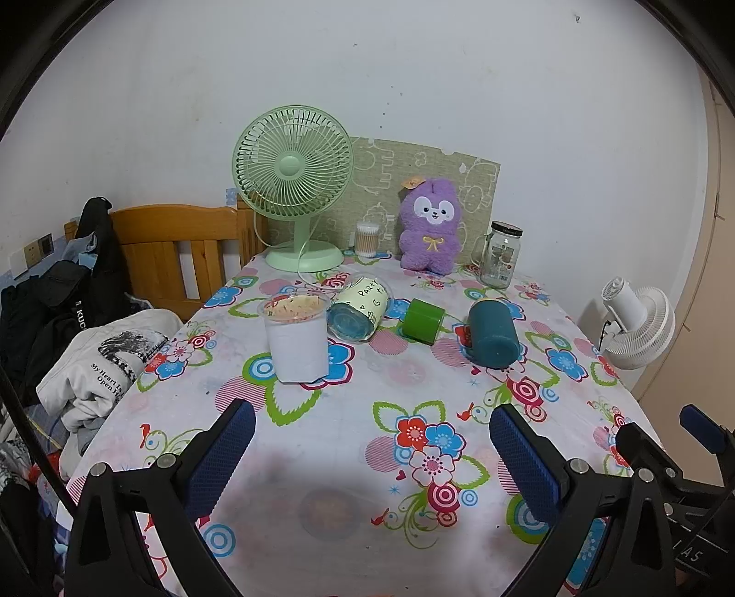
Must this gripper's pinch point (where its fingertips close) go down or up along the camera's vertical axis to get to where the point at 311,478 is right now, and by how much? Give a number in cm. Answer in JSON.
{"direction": "down", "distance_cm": 9.4}

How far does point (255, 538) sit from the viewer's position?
0.479ft

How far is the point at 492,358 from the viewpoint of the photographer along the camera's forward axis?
0.334m

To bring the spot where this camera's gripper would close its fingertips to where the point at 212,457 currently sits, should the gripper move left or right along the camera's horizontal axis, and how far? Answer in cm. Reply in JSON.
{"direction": "left", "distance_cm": 4.9}

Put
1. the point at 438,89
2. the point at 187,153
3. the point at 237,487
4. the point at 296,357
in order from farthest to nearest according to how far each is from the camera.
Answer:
the point at 187,153 > the point at 438,89 > the point at 296,357 > the point at 237,487

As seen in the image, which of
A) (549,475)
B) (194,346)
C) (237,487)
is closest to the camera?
(549,475)

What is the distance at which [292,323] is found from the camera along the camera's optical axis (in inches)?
10.14

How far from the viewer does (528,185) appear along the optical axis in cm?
58.9

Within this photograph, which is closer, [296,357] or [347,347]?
[296,357]

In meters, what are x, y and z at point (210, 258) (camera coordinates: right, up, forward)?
(-0.439, 0.172, 0.677)

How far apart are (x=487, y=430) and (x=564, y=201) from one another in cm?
69.8

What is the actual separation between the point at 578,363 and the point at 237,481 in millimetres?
488

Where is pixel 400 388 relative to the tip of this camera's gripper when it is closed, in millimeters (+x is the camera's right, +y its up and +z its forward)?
(34, -39, 172)

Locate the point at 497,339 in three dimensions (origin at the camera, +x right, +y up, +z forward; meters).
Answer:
(0.156, -0.023, 0.320)

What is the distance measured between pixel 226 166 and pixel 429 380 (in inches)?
27.13

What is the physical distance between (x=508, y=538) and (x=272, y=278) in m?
0.529

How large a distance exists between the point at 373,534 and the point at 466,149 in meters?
0.729

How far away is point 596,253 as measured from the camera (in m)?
0.657

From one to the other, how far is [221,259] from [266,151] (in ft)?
1.320

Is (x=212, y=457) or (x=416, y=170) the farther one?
(x=416, y=170)

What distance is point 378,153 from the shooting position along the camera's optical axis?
0.578 m

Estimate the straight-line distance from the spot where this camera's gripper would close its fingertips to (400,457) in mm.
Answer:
131

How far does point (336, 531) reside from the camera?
0.535ft

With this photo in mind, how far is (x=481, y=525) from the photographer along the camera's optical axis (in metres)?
0.168

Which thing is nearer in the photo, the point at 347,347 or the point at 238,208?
the point at 347,347

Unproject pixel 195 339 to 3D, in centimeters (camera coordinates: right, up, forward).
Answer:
(-23.6, -2.5, 33.0)

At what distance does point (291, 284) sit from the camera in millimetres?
499
